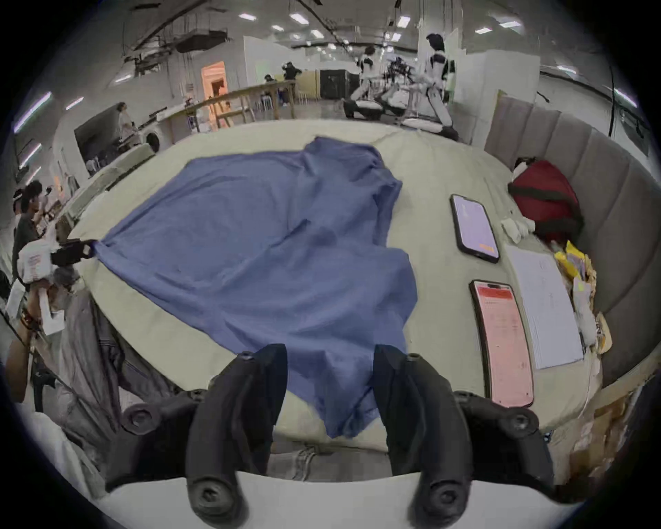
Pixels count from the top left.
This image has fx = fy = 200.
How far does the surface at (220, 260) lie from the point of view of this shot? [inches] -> 8.9 in.
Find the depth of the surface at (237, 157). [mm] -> 469 mm.
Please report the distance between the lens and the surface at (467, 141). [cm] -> 218.4 cm.
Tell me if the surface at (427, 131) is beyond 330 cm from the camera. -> No.
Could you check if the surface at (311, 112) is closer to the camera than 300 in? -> Yes.
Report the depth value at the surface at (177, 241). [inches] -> 9.8 in.
